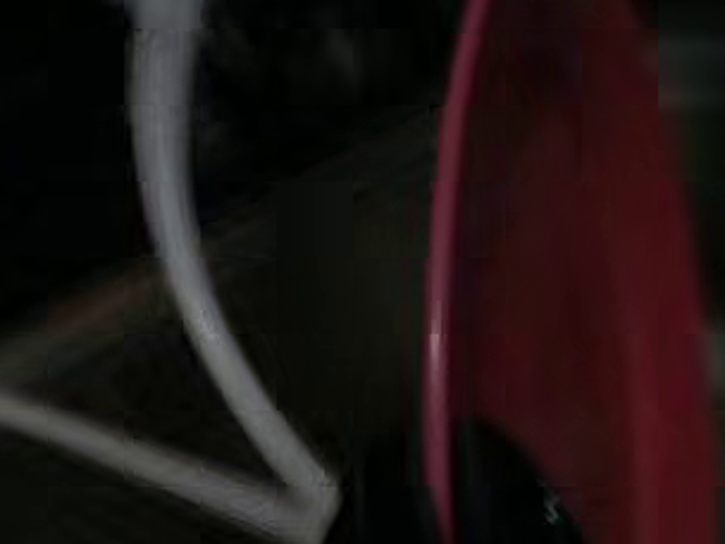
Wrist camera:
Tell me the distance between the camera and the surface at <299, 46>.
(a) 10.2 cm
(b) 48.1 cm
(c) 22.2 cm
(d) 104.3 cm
b
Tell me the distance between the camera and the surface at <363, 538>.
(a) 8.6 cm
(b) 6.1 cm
a
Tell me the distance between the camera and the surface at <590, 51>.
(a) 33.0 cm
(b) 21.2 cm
b
